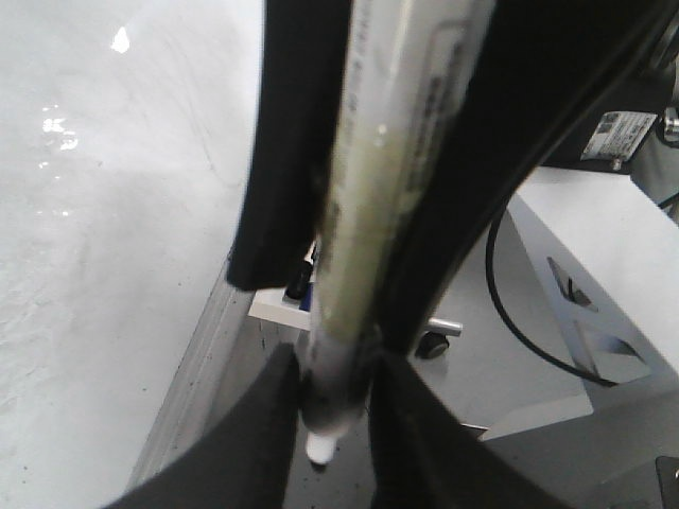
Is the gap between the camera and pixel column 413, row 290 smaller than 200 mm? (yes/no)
yes
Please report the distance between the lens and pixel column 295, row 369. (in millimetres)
about 98 mm
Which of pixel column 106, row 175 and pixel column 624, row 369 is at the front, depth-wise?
pixel column 106, row 175
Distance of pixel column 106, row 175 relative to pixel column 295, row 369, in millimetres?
about 151 mm
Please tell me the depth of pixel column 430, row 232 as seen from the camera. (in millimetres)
about 85 mm
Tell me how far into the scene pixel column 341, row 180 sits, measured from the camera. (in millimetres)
about 81 mm
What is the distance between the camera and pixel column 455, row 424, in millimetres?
about 82 mm
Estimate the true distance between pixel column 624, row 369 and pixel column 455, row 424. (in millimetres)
about 455 mm
